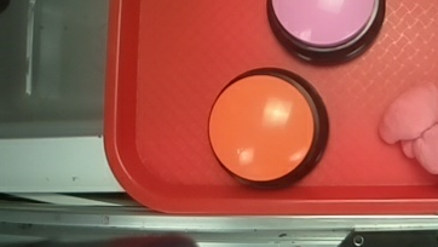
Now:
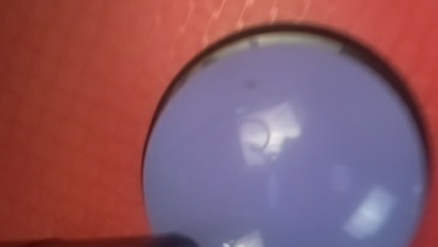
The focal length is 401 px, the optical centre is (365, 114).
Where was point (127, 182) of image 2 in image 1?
out of view
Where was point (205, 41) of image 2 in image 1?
out of view
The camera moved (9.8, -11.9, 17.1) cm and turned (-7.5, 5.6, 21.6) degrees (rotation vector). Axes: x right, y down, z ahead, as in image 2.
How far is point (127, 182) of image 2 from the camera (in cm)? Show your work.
Match in image 1: out of view, so can't triangulate
Depth ≈ 12.7 cm
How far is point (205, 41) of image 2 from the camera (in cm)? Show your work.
Match in image 1: out of view, so can't triangulate
Depth ≈ 12.7 cm
